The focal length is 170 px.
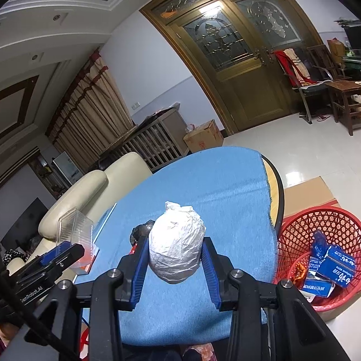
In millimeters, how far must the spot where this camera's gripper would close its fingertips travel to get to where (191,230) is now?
25

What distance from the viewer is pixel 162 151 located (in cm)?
244.9

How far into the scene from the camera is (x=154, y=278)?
1.136 ft

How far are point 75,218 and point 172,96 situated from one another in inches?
108.00

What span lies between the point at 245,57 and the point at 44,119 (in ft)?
14.884

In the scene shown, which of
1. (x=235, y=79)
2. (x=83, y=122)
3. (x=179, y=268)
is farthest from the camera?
(x=83, y=122)

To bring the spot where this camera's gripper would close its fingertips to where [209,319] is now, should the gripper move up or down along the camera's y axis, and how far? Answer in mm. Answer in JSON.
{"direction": "down", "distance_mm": 179}

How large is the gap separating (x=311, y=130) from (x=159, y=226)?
84.58 inches

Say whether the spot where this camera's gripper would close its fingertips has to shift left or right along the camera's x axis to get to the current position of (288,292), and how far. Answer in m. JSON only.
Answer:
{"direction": "right", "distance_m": 0.055}

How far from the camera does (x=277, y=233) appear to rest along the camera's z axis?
27.6 cm

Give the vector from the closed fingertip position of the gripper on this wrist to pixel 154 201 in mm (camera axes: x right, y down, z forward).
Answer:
(-105, 38, 573)

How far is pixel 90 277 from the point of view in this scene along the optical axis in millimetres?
474

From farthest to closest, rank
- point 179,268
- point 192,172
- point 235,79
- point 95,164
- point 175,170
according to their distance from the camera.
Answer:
point 95,164
point 235,79
point 175,170
point 192,172
point 179,268

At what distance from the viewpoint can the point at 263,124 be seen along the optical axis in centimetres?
233.2

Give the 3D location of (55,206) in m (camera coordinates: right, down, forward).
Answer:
(-0.652, 0.124, 0.710)

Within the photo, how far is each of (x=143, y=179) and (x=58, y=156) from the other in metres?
3.911

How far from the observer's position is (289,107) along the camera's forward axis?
2.066m

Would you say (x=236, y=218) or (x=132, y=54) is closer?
(x=236, y=218)

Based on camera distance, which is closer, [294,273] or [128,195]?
[294,273]

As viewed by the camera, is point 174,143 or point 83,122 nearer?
point 174,143

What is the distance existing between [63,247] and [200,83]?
104.67 inches

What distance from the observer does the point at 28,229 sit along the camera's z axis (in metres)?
2.574

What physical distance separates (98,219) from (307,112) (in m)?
2.361

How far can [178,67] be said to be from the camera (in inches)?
86.99

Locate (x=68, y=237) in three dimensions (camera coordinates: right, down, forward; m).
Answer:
(-0.164, 0.081, 0.199)

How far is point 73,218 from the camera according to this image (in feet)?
0.682

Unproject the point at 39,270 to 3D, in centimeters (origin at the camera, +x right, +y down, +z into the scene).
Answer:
(-15.8, 9.7, 12.0)
